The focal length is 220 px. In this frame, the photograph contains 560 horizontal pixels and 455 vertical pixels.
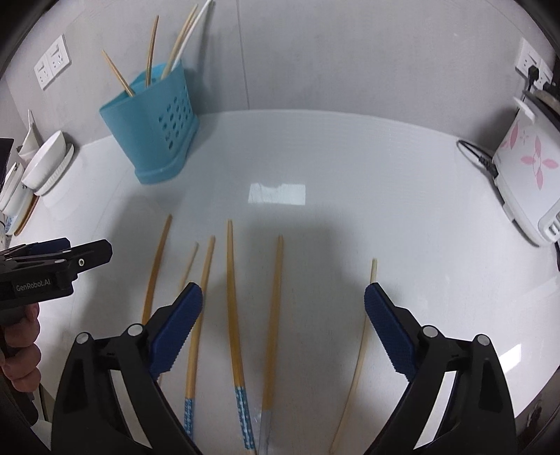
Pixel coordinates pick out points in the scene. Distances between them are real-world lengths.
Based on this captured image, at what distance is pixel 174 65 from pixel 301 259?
0.297m

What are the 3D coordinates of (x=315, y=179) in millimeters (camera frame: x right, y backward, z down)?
(37, -254, -58)

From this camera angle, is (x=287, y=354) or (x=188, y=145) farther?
(x=188, y=145)

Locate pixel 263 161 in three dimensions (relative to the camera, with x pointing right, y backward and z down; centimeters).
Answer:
(-2.8, -27.3, -8.7)

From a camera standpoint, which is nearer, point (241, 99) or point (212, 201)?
point (212, 201)

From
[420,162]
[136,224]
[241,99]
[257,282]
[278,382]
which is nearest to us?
[278,382]

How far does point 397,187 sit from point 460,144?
259 mm

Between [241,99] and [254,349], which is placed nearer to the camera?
[254,349]

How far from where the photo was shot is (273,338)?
163 mm

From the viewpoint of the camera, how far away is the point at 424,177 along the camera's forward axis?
260 millimetres

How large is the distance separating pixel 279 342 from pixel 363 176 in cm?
21.5

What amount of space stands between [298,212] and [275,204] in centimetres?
2.7

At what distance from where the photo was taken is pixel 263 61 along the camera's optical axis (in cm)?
26.1

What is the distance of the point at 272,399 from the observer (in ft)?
0.441

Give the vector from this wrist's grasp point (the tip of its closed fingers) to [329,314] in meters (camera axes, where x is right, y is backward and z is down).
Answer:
(0.037, -0.044, 0.038)

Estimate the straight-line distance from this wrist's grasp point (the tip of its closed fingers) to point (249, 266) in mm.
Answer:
77

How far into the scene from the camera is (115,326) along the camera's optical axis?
15.9 centimetres

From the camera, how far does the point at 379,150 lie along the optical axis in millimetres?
287

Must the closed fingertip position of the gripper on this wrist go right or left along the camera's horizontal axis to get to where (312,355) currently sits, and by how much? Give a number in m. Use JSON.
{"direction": "right", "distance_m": 0.022}

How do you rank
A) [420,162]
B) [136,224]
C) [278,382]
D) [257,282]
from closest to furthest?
[278,382] < [257,282] < [136,224] < [420,162]

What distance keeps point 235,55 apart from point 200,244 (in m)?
0.289

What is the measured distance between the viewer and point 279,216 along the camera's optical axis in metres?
0.227

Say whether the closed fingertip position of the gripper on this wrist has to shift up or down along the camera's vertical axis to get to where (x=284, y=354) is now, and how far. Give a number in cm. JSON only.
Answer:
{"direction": "down", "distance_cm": 6.8}

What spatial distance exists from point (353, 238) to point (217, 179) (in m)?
0.178

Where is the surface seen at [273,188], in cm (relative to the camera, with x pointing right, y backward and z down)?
(-1.3, -24.7, -4.6)

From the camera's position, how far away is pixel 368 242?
0.209m

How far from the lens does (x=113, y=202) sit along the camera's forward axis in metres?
0.247
